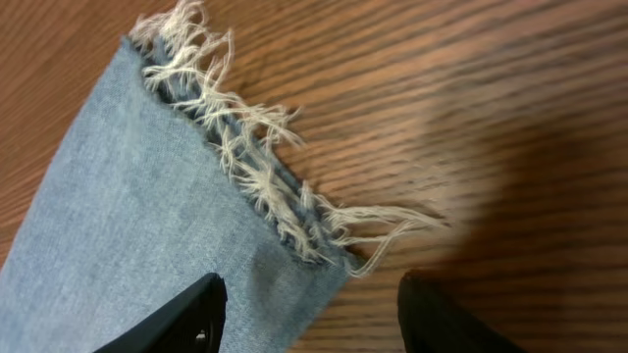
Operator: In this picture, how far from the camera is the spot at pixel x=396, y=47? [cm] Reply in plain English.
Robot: The spot at pixel x=396, y=47 has a depth from the camera of 9.5 centimeters.
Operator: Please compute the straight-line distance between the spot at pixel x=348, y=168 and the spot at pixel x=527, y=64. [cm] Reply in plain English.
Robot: Taking depth into account, the spot at pixel x=348, y=168 and the spot at pixel x=527, y=64 are 5.6 centimeters apart.
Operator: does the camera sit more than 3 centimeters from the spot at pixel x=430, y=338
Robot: yep
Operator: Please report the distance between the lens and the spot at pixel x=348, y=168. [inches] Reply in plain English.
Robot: The distance between the lens and the spot at pixel x=348, y=168 is 4.1 inches.
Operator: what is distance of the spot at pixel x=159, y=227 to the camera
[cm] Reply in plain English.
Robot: The camera sees the spot at pixel x=159, y=227 at a depth of 14.4 centimeters.
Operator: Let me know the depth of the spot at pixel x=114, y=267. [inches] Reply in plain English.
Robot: Seen from the camera, the spot at pixel x=114, y=267 lies at a depth of 6.4 inches.
